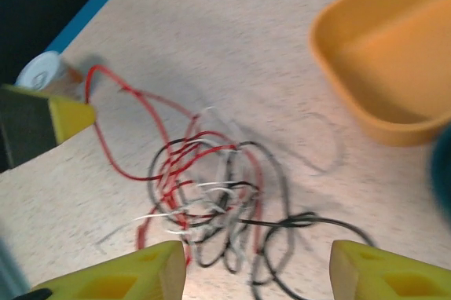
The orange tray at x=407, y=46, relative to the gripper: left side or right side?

Going by the photo, right.

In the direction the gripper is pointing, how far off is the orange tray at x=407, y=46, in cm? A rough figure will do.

I'd say 28cm.

